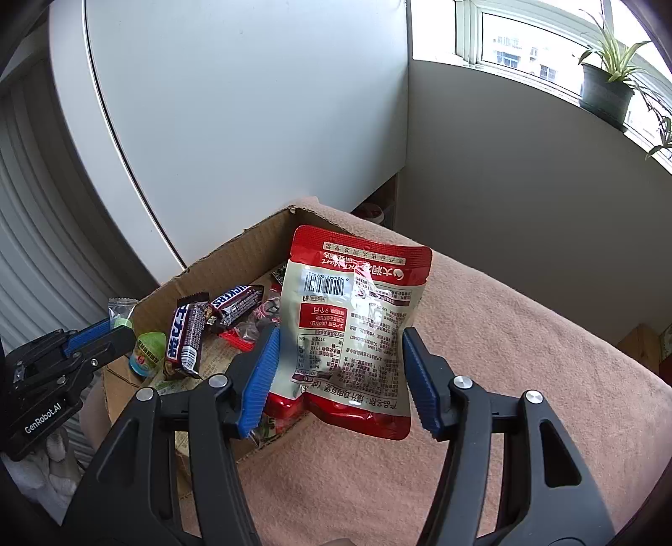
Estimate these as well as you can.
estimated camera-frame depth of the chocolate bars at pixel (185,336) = 16 centimeters
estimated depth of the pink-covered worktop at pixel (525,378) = 17 centimeters
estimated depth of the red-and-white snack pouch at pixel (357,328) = 11 centimeters
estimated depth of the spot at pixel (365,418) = 10 centimeters
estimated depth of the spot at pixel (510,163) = 48 centimeters
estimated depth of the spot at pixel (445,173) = 63 centimeters
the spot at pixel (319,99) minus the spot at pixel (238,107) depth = 9 centimeters
